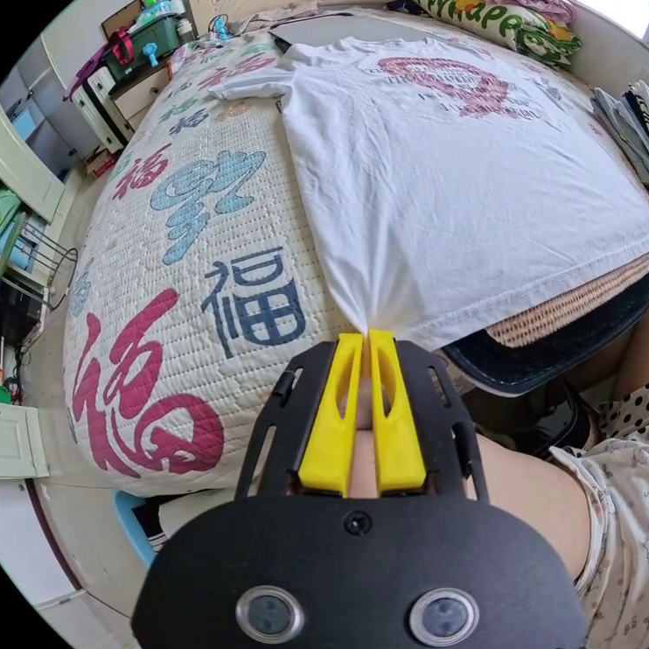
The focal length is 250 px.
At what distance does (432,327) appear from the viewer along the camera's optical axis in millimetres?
199

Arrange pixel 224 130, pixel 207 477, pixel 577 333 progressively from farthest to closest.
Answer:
1. pixel 224 130
2. pixel 207 477
3. pixel 577 333

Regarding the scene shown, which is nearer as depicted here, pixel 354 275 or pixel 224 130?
pixel 354 275

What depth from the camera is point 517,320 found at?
19.7 centimetres

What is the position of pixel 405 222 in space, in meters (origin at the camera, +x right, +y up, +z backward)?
(0.078, 0.103, -0.223)

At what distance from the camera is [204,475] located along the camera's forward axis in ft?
0.818

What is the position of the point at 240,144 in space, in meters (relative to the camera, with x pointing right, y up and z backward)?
(-0.147, 0.287, -0.328)

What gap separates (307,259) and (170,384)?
0.184m

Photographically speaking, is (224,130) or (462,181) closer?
(462,181)

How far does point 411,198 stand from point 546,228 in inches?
6.77

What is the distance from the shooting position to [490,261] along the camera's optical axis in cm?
20.1

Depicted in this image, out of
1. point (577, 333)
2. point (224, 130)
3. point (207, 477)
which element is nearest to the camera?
point (577, 333)

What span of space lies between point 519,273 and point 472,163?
6.31 inches

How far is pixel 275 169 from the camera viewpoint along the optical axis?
29.4 cm

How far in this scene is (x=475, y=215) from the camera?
215 millimetres

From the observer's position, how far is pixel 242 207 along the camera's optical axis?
278 millimetres

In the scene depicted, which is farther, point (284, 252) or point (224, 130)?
point (224, 130)

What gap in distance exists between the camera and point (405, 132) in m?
0.264

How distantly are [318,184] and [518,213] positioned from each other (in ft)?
0.771

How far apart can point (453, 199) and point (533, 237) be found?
104mm

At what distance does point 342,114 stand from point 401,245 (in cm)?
26.3

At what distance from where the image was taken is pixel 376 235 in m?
0.224

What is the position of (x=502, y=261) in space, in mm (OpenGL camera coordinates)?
(176, 65, -199)
